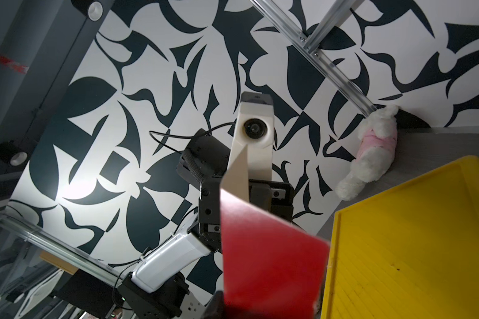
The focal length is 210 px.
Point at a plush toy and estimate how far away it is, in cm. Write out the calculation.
Position in the image: (375, 129)
Edges: (358, 193), (388, 105)
Size in pixels = √((388 - 358)² + (193 - 105)²) = 93 px
True size ≈ 27.3 cm
Distance = focal length · true size / size in pixels = 210 · 27.3 / 93 = 61.6 cm
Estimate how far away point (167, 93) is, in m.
0.672
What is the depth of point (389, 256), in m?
0.230
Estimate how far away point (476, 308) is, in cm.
15.3
